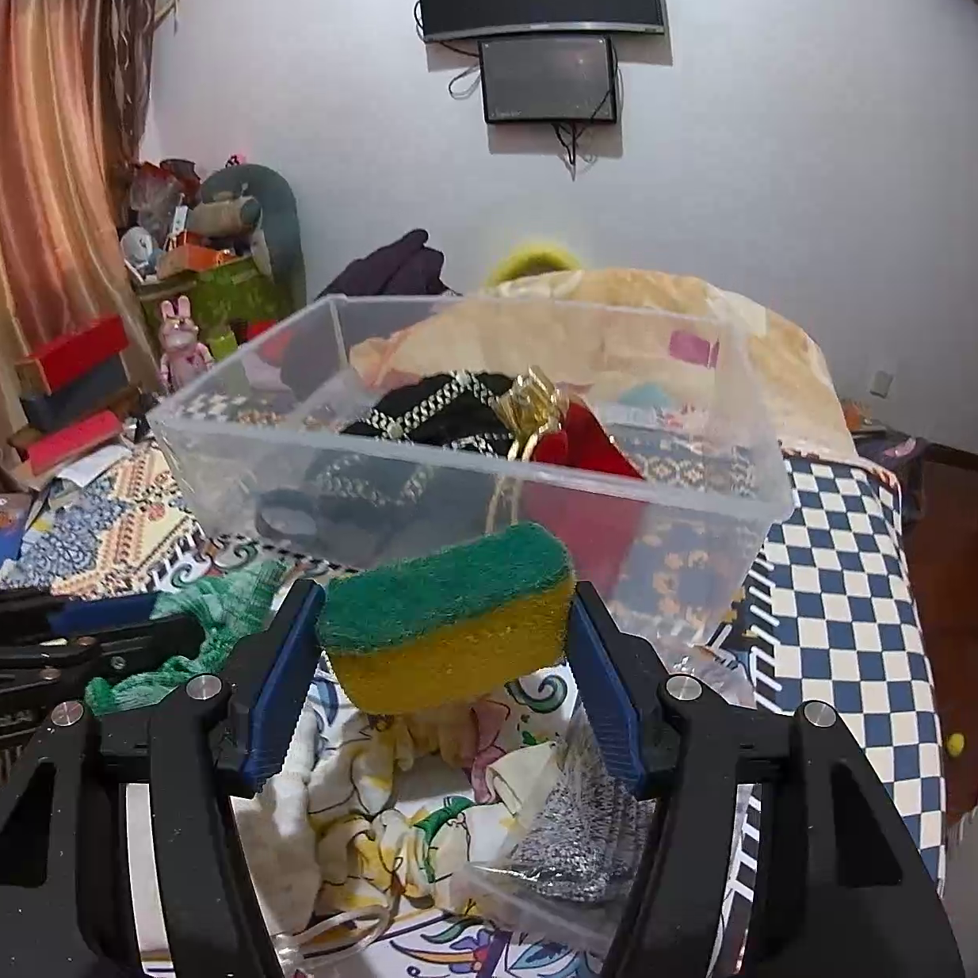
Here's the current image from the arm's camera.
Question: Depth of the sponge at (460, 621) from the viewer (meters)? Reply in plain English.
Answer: About 0.102 metres from the camera.

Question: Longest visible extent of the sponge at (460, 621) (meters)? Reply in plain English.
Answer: It measures roughly 0.057 metres.

